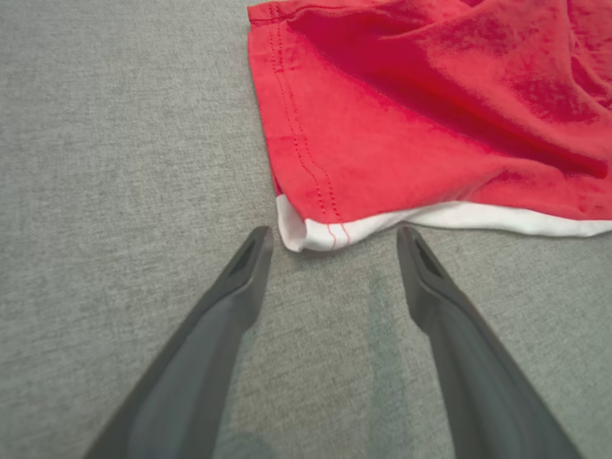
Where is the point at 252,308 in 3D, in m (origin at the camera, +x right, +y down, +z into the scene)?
(-0.014, 0.021, 0.085)

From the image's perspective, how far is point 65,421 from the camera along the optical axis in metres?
0.078

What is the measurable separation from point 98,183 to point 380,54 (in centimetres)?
13.4

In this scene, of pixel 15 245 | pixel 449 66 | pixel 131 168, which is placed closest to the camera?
pixel 15 245

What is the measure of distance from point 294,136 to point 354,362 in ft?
0.298

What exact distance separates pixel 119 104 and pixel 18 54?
5.3cm

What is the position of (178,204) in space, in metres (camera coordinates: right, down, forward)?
(-0.044, -0.009, 0.111)

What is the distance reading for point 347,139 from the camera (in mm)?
139

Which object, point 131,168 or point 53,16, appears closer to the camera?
point 131,168

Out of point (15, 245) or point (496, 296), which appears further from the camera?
point (496, 296)

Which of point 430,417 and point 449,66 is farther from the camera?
point 449,66

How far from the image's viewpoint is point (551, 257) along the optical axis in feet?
0.466

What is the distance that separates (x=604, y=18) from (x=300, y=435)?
0.941ft

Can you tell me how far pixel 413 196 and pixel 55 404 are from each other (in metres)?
0.129

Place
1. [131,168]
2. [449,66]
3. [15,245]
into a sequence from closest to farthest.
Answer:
[15,245], [131,168], [449,66]

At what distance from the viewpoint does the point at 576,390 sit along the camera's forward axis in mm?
116

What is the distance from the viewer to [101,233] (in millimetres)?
101

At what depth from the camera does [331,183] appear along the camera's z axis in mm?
121

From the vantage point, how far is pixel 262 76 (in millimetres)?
147

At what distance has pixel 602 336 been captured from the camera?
13.1 centimetres

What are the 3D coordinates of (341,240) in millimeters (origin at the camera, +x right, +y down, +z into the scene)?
(12, 4, 108)

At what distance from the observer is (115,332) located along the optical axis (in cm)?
8.9

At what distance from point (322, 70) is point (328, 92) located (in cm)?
1.5
